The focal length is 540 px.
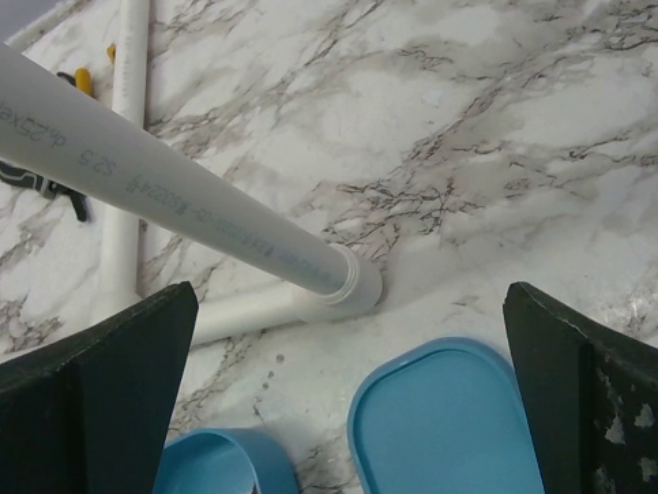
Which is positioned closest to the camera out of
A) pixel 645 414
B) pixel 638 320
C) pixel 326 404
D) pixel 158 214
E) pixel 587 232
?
pixel 645 414

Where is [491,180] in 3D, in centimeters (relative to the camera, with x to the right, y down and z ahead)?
(9.6, -3.9, 30.8)

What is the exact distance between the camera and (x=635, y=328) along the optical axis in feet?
0.835

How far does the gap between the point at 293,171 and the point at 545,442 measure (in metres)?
0.289

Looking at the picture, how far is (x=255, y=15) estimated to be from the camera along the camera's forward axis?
43.7cm

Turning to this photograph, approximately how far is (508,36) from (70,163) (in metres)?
0.282

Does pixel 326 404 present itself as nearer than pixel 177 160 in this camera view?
No

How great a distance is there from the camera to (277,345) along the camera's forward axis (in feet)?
1.138

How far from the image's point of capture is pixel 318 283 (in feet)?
0.865

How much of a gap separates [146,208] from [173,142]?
0.958 feet

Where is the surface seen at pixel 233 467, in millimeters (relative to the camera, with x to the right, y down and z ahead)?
(-57, 133, 331)

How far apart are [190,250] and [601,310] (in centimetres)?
27.9

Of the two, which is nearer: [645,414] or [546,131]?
[645,414]

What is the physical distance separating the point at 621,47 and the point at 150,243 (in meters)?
0.352

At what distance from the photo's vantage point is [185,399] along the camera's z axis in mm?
369

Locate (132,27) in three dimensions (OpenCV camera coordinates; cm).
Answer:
(-17.2, -19.2, 47.1)

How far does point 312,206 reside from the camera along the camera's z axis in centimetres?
36.2

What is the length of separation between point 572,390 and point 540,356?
1.9 centimetres

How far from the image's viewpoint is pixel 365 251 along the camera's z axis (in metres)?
0.335

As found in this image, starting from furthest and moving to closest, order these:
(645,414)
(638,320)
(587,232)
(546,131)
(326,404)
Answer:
(326,404), (546,131), (587,232), (638,320), (645,414)

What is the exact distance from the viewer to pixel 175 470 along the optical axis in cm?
34.1

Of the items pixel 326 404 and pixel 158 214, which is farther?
pixel 326 404

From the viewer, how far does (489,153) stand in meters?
0.313
